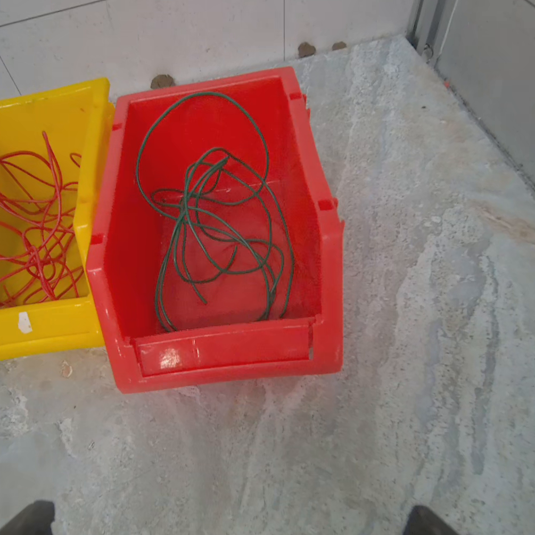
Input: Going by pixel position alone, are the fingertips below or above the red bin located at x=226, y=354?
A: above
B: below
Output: B
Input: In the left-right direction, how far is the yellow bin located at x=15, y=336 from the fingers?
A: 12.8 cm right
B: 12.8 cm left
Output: B
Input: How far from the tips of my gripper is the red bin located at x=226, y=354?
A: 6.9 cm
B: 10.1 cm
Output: B
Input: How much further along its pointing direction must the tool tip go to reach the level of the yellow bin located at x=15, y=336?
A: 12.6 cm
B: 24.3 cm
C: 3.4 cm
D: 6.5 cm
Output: A
